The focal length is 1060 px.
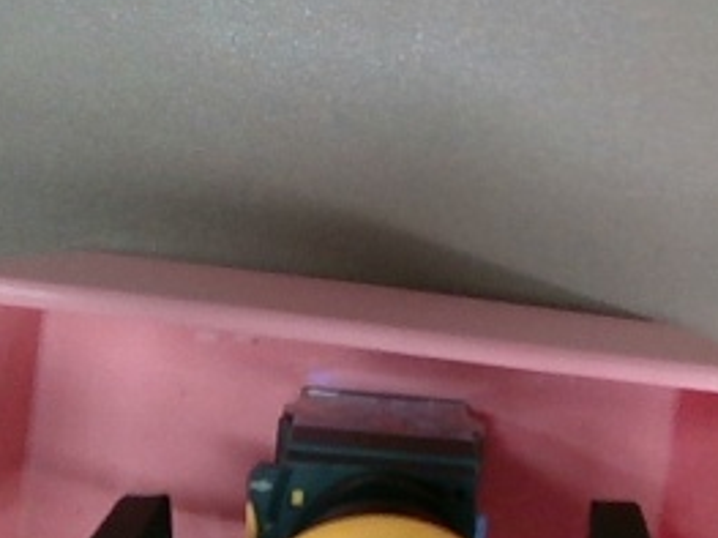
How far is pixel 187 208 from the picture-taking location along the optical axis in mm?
206

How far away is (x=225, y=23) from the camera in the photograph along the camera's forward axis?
200 millimetres

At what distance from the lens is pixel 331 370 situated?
211 millimetres

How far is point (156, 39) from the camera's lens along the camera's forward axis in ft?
0.659

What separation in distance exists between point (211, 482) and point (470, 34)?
0.101 metres

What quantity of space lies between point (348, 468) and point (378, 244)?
0.161ft

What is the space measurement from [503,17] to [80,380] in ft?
0.352

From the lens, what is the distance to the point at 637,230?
20.6cm

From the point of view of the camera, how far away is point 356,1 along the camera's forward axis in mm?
199

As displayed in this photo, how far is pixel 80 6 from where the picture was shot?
20.0 cm

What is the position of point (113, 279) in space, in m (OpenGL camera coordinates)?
(-0.036, -0.001, -0.162)

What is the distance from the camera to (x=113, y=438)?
0.700 ft

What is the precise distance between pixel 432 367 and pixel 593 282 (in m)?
0.036

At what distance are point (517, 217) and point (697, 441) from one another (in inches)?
2.18

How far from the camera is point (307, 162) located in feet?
0.671

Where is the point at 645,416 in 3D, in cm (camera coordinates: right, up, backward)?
(5.8, -2.9, -21.2)

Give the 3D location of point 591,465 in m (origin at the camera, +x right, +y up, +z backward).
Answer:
(0.047, -0.039, -0.213)
